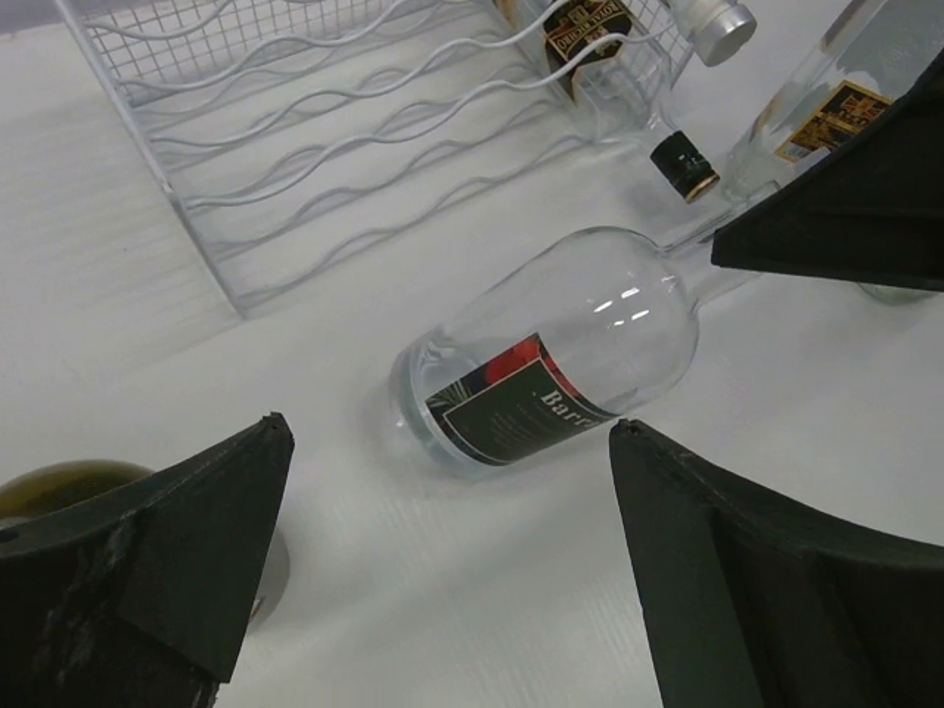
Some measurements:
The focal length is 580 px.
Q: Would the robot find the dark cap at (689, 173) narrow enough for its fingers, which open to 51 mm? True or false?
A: true
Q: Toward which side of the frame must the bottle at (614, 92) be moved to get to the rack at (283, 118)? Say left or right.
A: left
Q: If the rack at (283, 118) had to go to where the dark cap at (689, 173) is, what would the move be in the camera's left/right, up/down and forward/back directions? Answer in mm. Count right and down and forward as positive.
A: 303, 51, -26
